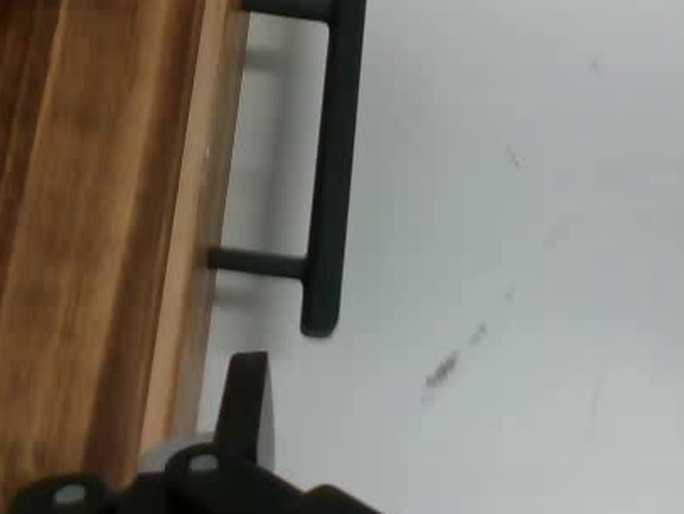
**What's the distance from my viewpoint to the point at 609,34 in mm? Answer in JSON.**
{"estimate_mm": 522}

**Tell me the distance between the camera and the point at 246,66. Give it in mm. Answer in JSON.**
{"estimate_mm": 495}

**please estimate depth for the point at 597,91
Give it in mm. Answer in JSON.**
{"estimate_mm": 511}

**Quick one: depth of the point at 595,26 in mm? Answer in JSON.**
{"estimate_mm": 522}

